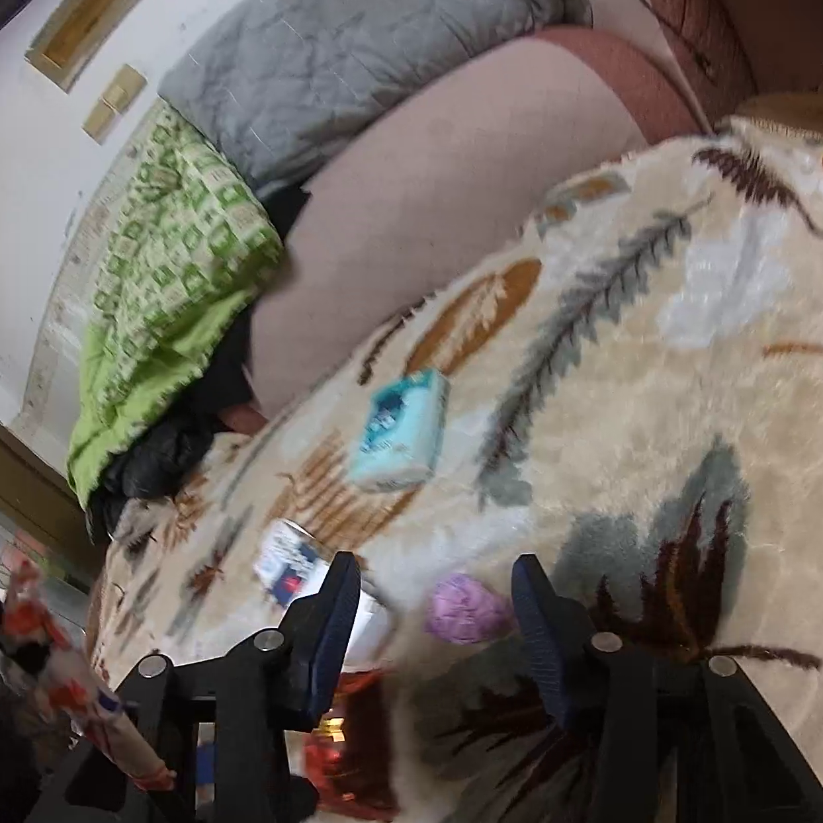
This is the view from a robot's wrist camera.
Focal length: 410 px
length of the teal tissue packet located at 397,452 ... 8.0 cm.
